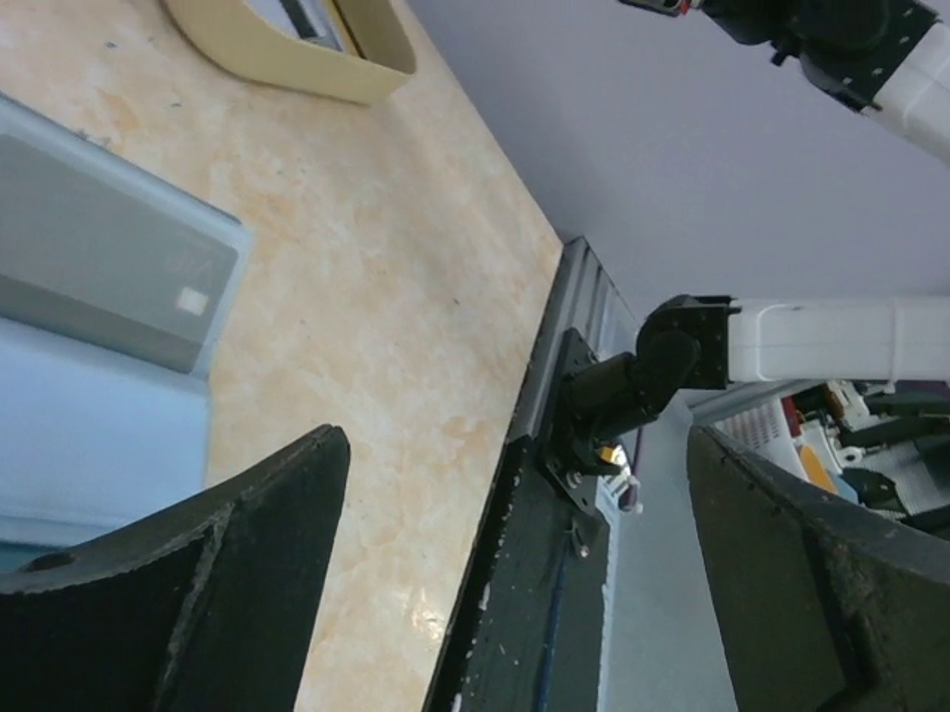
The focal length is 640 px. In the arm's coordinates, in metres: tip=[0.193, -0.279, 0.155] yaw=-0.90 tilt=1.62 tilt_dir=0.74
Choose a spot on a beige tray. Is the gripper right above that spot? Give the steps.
Beige tray: at (264, 55)
Where the gripper would land: (188, 598)
Offset right in the picture ~ -0.077 m (as if seen from straight overhead; perspective puts the point's pixel right of the landing spot)
Offset up in the picture ~ 0.263 m
Picture right, in the arm's axes = (cos(yaw), sin(yaw)) = (cos(-0.90), sin(-0.90)) = (0.622, -0.783)
Picture up, in the arm's axes = (-sin(yaw), cos(yaw)) = (0.783, 0.622)
Move = offset right * picture right + offset up * picture up = -0.077 * (0.622, -0.783) + 0.263 * (0.783, 0.622) = (0.158, 0.224) m
Goal = tip + move = (0.193, -0.279) + (0.158, 0.224) = (0.351, -0.055) m
Length of the move = sqrt(0.158**2 + 0.224**2) = 0.274 m
Lined up (within 0.02 m)? 0.274 >= 0.02, so no
